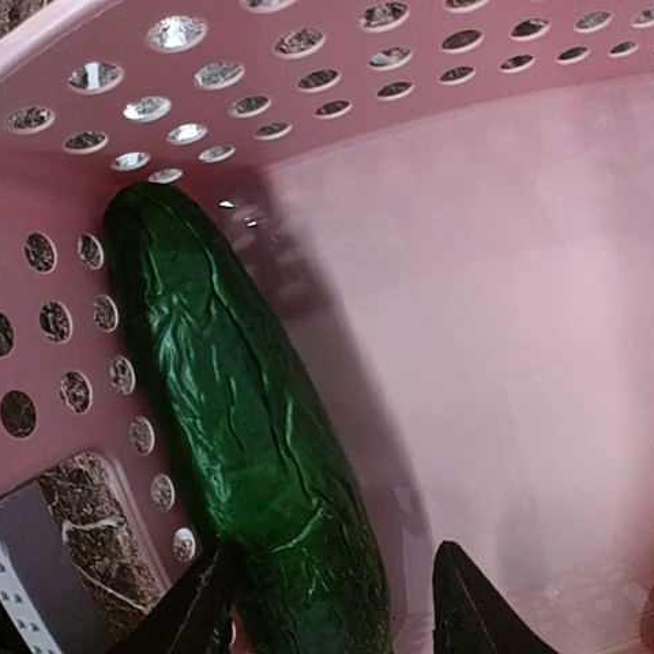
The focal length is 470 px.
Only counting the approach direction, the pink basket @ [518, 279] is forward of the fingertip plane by 2 inches.
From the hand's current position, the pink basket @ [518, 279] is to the right.
